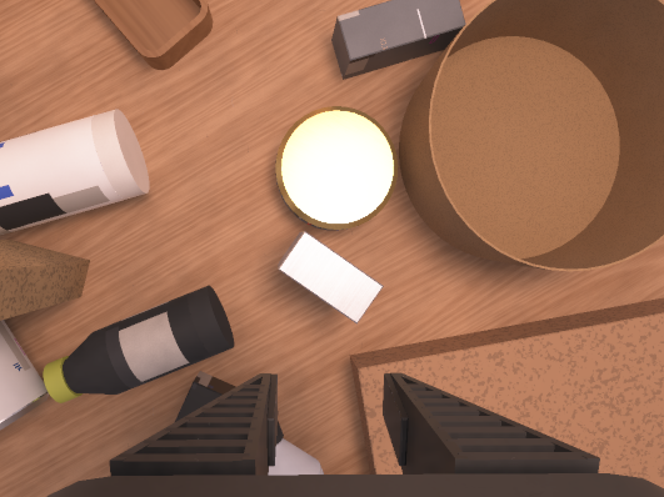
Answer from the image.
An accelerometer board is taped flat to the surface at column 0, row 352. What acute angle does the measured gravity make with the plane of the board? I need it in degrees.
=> 17°.
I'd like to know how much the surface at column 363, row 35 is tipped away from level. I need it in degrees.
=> 0°.
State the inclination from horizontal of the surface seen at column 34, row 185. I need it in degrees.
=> 19°.
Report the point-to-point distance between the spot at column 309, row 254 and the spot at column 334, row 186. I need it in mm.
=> 72 mm.
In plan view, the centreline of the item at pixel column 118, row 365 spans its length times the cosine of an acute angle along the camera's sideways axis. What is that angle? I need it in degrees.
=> 22°.
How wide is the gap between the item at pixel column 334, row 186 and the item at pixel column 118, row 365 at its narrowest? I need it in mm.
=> 79 mm.
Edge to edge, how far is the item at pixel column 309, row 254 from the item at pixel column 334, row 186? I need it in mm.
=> 8 mm.
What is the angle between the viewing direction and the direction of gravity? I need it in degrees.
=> 6°.
